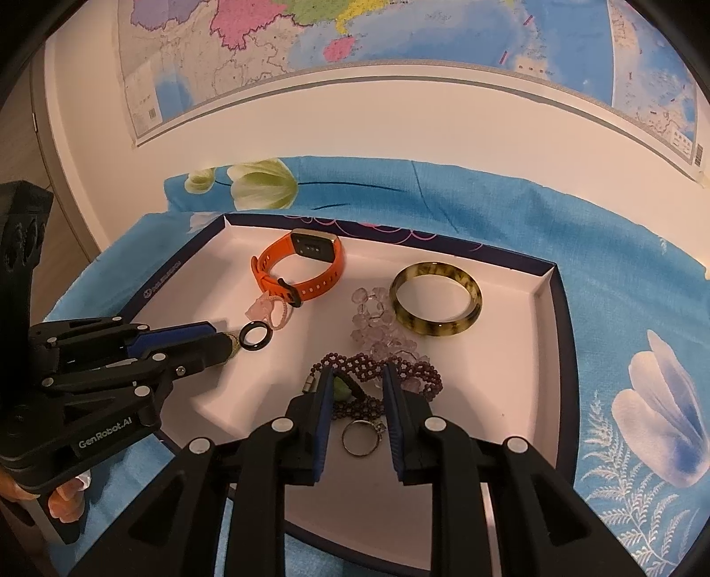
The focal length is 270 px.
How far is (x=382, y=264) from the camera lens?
0.197 m

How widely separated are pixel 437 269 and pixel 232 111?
338 mm

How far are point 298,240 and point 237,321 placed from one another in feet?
0.260

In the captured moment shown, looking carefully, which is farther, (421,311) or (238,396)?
(421,311)

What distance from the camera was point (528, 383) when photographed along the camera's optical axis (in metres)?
0.128

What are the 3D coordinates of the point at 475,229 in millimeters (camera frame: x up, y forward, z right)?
(77, 246, 119)

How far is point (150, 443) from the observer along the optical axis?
0.385ft

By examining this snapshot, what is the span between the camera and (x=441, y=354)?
0.484 feet

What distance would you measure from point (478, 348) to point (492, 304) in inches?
1.50

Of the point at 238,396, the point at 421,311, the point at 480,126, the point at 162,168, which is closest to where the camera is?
the point at 238,396

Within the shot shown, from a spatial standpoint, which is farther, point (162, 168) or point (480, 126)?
point (162, 168)

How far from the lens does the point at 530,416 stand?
0.378 feet

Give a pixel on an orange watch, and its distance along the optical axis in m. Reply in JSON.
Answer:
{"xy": [302, 266], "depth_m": 0.210}

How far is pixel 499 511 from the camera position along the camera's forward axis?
0.172 feet

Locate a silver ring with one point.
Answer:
(362,437)

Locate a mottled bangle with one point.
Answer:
[437,304]

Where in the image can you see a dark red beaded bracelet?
(377,371)

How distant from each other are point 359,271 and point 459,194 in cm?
13.4

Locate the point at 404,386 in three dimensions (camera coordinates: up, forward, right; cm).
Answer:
(-3.8, 12.6, 2.3)

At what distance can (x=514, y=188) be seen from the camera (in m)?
0.215

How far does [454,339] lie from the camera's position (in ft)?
0.502
